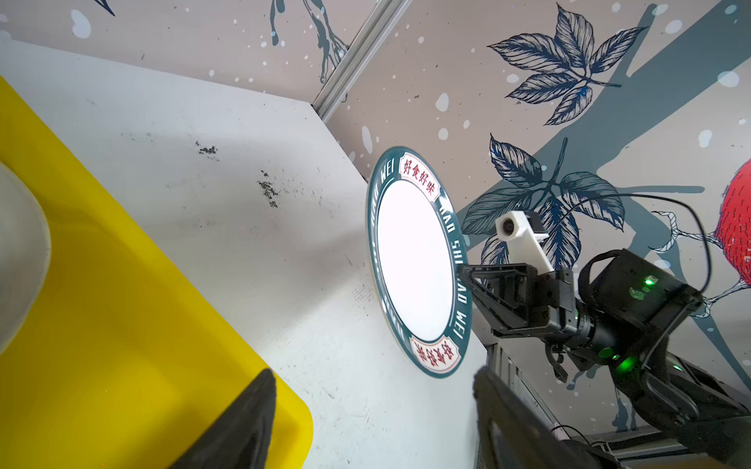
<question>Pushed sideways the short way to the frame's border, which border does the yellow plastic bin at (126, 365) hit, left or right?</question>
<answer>left</answer>
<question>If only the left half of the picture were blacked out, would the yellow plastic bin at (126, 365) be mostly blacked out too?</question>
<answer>yes</answer>
